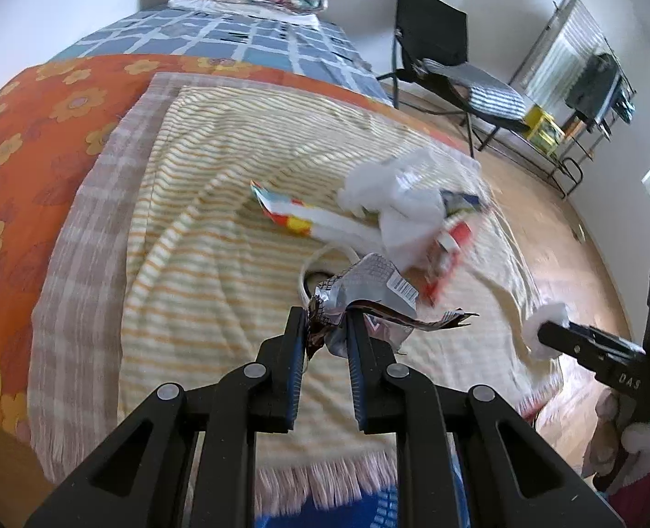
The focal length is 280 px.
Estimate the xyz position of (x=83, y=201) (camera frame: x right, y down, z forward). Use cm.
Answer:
(-22.5, -5.3, 18.8)

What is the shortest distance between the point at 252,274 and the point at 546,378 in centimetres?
40.5

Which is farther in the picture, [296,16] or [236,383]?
[296,16]

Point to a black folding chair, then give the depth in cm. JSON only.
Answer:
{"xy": [443, 56], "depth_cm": 112.7}

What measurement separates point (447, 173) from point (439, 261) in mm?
299

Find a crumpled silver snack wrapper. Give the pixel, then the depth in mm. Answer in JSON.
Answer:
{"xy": [365, 297], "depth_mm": 120}

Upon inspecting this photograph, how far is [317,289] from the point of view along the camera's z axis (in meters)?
0.122

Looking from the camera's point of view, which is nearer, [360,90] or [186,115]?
[186,115]

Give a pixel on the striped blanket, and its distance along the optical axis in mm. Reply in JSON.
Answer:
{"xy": [213, 249], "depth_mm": 215}

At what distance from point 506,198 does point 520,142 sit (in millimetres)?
1197

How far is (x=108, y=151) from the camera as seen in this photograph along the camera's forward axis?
22.1 cm

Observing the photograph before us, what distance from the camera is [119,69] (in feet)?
1.040

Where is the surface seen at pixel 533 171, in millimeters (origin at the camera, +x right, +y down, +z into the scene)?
(1869, -791, 1927)

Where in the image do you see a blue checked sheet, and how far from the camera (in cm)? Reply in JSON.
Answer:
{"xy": [213, 37], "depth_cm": 54.8}

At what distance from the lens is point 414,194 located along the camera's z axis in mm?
269

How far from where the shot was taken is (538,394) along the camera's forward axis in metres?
0.277

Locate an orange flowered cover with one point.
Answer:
(25, 139)

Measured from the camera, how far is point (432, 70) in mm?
1032

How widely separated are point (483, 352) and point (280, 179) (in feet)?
0.947

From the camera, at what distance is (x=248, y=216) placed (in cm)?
24.2

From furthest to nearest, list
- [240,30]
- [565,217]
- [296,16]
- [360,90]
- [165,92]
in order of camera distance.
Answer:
[565,217], [296,16], [240,30], [360,90], [165,92]

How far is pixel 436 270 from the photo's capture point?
0.221 m
